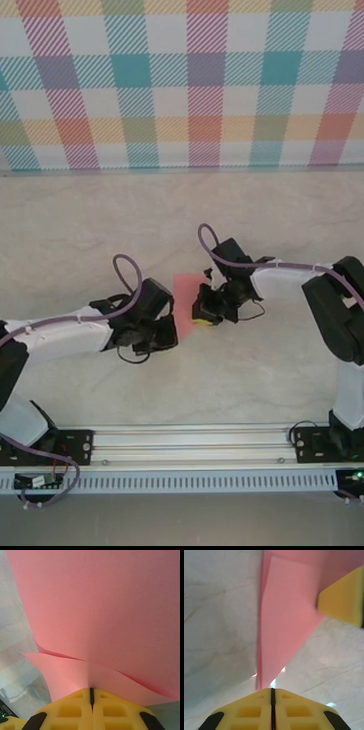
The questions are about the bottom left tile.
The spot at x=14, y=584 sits 96 mm from the camera.
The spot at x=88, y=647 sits 78 mm from the camera.
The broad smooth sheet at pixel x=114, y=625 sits 61 mm from the camera.
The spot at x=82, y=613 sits 69 mm from the camera.
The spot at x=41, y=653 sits 117 mm from the camera.
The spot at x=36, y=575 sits 79 mm from the camera.
